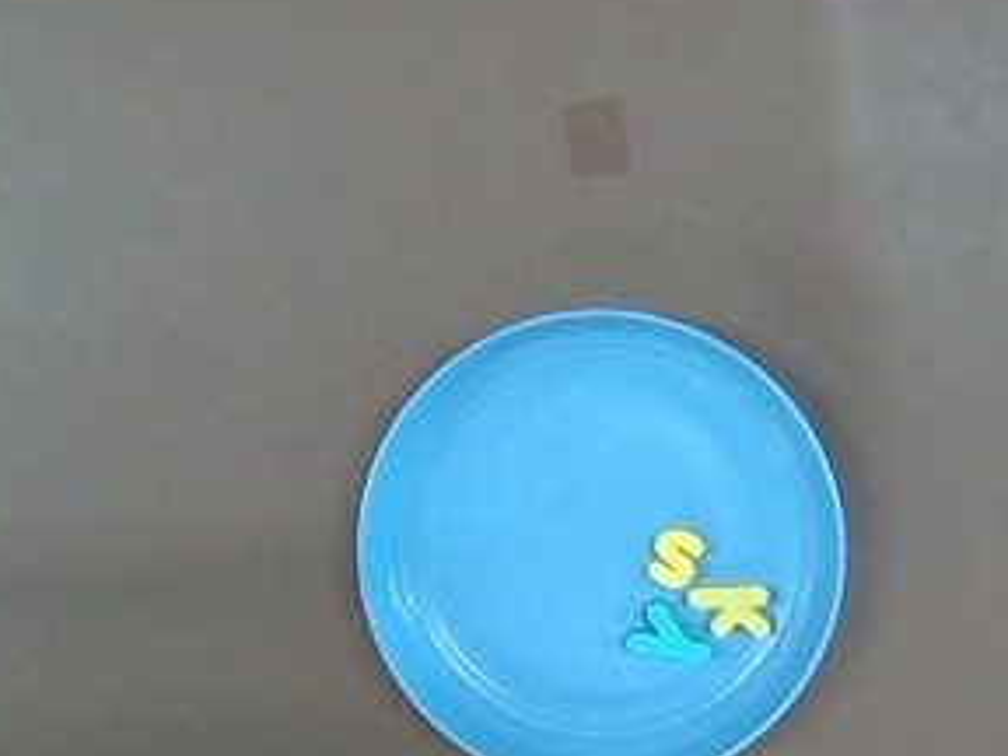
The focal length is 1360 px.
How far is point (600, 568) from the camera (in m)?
0.565
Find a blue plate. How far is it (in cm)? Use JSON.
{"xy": [505, 561], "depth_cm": 56.6}
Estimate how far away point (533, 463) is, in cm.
56.3
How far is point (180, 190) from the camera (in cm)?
56.3
